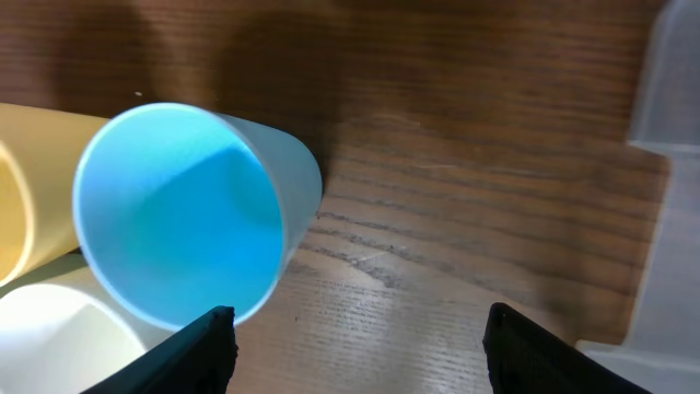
Prompt: Give me the side offset to the yellow cup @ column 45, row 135, measured from the fingertips. In inches, please.
Response: left 5 inches

Prompt: Going by the picture from the wrist, should the gripper shift up or shift down to point at the yellow cup?
Response: up

